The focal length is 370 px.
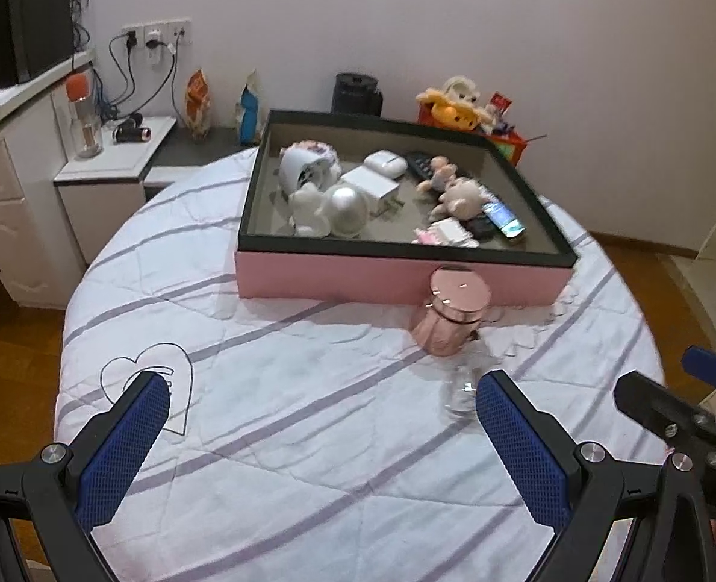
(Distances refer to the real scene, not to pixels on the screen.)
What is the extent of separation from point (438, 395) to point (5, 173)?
3.399 ft

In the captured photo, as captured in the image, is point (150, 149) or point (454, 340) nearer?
point (454, 340)

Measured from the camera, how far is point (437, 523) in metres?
0.181

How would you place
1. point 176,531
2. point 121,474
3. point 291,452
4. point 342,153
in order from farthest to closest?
point 342,153
point 291,452
point 176,531
point 121,474

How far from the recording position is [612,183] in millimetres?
1510

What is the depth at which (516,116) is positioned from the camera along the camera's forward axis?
122.8 cm

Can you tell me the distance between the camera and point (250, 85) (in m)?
0.934

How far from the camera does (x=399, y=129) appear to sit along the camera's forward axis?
0.419 metres

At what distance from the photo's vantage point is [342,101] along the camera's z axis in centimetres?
101.6

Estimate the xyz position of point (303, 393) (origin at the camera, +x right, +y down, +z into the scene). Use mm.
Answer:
(-33, 65, 226)

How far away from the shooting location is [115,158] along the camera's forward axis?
2.789 ft

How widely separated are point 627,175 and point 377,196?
186.0 cm

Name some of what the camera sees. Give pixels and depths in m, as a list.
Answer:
- shiny rose-gold metal canister (452,314): 0.239 m
- striped white quilt (305,473): 0.191 m

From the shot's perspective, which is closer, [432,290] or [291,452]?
[291,452]

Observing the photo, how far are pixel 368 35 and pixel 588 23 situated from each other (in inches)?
35.07

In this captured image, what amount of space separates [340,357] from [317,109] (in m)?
1.112

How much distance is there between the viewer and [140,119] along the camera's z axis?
0.980m

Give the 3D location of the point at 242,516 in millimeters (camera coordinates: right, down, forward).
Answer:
(-58, 123, 167)
